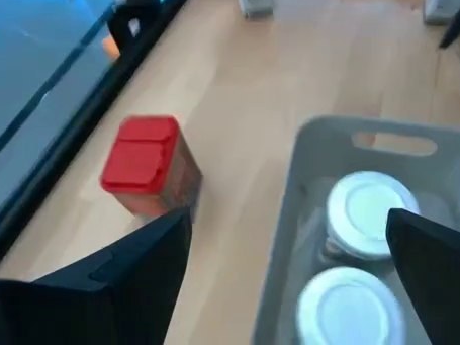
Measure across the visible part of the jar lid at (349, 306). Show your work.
True size ≈ 4.3 cm
Endpoints: (298, 306), (398, 306)
Apparent size = 398 - 298 = 100 px
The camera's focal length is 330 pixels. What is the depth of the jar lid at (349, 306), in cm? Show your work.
Depth = focal length · true size / apparent size = 330 · 4.3 / 100 = 14.2 cm
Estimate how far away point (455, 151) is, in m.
0.22
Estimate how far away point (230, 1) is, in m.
0.45
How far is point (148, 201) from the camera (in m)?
0.24
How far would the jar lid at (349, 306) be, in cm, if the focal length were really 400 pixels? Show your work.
Depth = focal length · true size / apparent size = 400 · 4.3 / 100 = 17.2 cm
